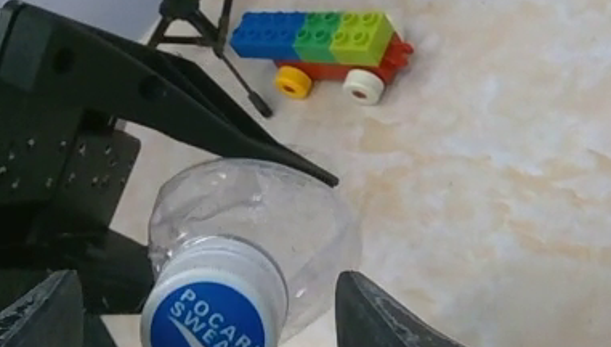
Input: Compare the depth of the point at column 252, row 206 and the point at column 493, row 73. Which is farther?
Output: The point at column 493, row 73.
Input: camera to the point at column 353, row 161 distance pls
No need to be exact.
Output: 49 cm.
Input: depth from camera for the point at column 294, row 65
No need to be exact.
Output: 53 cm.
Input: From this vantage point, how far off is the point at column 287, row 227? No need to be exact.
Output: 20 cm.
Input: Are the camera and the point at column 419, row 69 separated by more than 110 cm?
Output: No.
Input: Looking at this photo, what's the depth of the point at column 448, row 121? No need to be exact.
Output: 47 cm.
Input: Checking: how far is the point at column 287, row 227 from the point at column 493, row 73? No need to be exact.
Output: 31 cm.
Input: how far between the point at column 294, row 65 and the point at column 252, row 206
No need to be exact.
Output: 35 cm.
